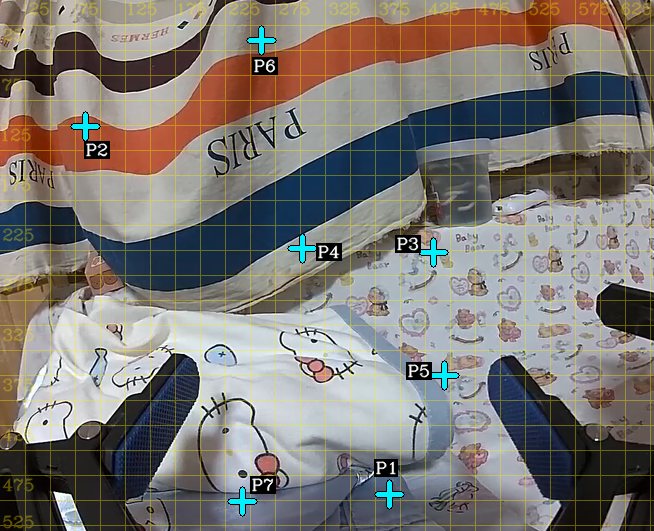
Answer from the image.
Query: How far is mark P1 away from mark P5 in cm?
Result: ~22.2 centimetres
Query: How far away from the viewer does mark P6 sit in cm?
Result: ~31.1 centimetres
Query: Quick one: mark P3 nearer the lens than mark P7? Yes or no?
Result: no
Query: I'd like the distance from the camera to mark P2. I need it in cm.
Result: ~28.4 centimetres
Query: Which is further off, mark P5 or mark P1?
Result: mark P5
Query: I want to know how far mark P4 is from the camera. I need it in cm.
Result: ~36.0 centimetres
